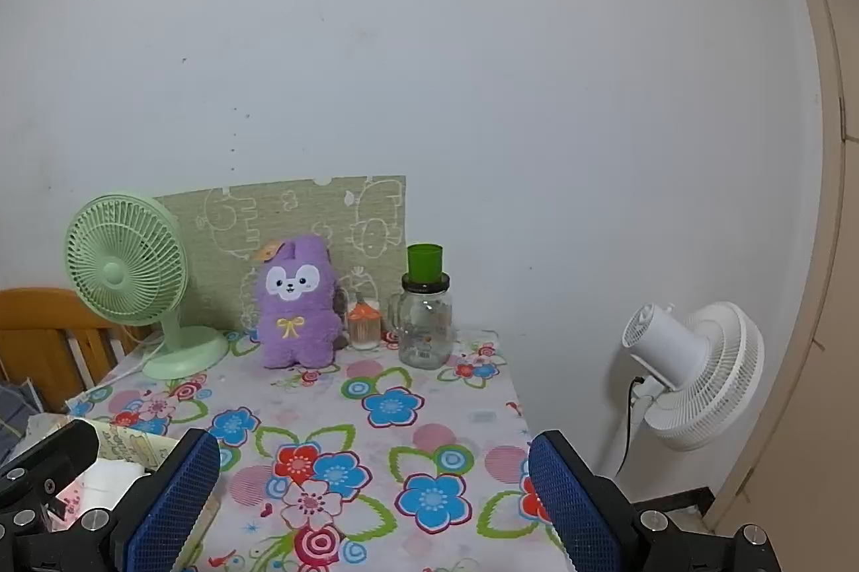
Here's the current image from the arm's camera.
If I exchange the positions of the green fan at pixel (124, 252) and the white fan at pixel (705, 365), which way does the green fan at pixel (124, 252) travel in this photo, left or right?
Right.
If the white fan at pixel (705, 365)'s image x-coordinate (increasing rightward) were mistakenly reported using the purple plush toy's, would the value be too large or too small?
Too small.
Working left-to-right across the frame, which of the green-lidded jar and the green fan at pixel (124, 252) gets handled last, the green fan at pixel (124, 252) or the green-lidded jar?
The green-lidded jar.
